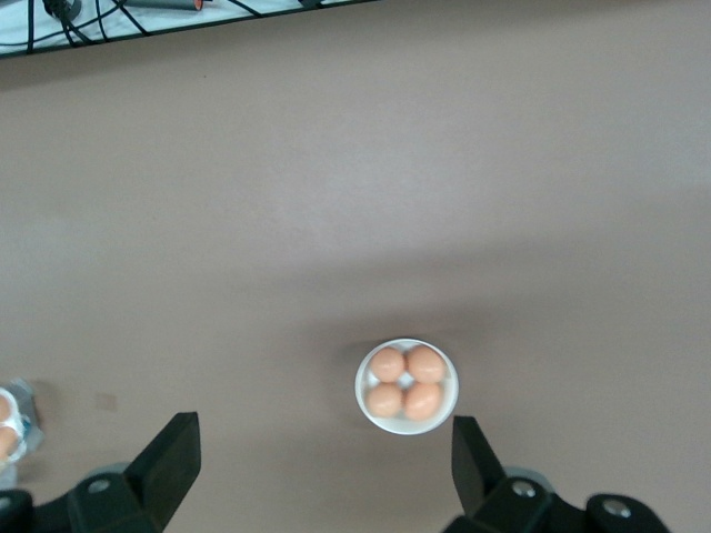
To get my fingers lined up with the egg at (389, 361), which way and how far do I move sideways?
Answer:
Right 0.051 meters
remaining gripper advance to the egg at (389, 361)?
Answer:
0.338 meters
